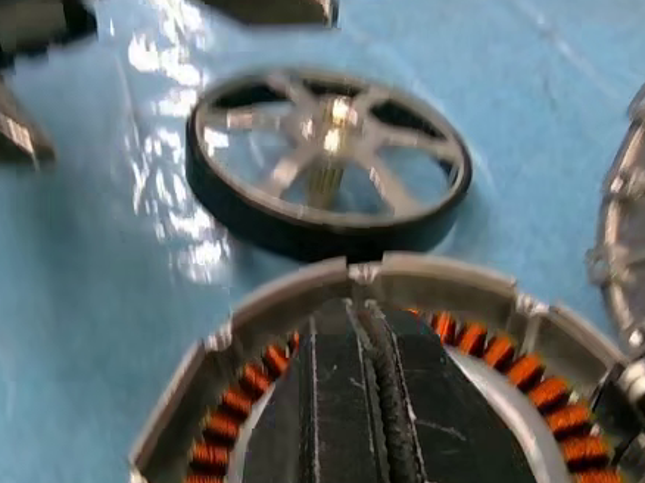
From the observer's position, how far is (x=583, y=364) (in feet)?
0.382

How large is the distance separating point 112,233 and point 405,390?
0.152 m

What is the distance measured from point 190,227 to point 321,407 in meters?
0.137

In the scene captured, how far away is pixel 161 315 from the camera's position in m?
0.170

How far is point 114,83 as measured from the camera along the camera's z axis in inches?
10.26

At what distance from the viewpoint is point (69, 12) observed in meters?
0.156

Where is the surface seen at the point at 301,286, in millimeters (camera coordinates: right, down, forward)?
(-5, 10, 130)

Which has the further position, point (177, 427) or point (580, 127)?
point (580, 127)

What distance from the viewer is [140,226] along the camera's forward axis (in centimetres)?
19.7

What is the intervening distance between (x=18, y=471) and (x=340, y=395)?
0.115 meters

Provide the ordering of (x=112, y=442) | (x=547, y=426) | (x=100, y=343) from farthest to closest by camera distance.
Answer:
1. (x=100, y=343)
2. (x=112, y=442)
3. (x=547, y=426)

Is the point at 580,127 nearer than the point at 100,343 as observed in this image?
No

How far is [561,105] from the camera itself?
0.697 feet

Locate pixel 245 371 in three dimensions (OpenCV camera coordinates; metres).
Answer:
(-0.017, 0.029, 0.126)

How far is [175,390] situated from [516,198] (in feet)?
0.401

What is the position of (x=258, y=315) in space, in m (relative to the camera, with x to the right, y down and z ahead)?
(-0.014, 0.017, 0.128)

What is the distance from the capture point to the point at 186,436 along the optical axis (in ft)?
0.380

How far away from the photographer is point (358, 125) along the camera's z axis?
17.5 centimetres

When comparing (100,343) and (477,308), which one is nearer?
(477,308)

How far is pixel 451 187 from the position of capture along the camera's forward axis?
0.180 meters

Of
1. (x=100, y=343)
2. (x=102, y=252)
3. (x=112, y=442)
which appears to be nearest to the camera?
(x=112, y=442)

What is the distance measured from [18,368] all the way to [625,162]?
0.165 m

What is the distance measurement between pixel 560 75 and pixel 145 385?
0.603 ft
